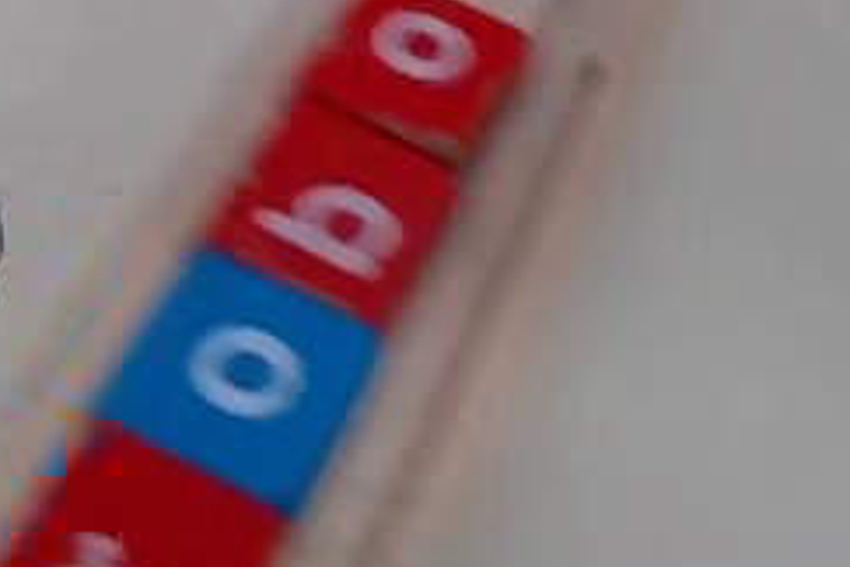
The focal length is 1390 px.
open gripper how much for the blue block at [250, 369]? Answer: About 0.031 meters.
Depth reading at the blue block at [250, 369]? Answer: About 0.192 meters.
